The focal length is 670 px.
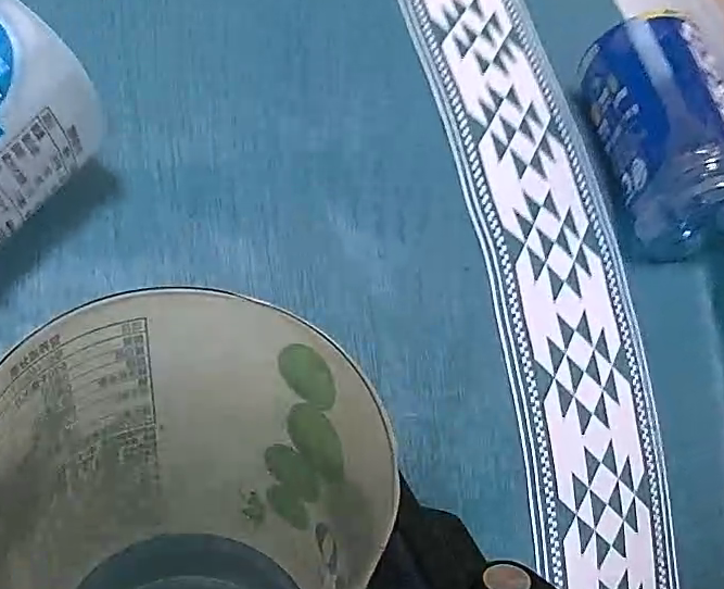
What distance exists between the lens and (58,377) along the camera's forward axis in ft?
0.300

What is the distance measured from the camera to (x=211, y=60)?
0.226 metres

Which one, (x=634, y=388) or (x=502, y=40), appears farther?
(x=502, y=40)

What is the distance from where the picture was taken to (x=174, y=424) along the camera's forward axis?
106mm

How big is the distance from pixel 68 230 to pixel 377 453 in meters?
0.136

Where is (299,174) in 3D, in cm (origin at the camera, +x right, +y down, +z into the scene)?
(-2.1, -4.0, 22.3)

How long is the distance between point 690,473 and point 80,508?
0.236 m

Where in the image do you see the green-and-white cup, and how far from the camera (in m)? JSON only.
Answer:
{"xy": [177, 526], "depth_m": 0.117}

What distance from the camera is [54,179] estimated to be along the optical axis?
0.158 m

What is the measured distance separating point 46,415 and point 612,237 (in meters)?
0.237

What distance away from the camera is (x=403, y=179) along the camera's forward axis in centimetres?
23.7

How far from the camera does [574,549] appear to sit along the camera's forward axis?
0.216 meters

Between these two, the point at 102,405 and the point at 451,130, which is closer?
the point at 102,405

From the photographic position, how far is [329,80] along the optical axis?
0.241 meters

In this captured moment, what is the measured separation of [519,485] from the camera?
0.708 feet

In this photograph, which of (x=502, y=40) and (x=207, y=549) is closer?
(x=207, y=549)

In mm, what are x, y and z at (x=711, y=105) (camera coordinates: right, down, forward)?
(142, -69, 230)
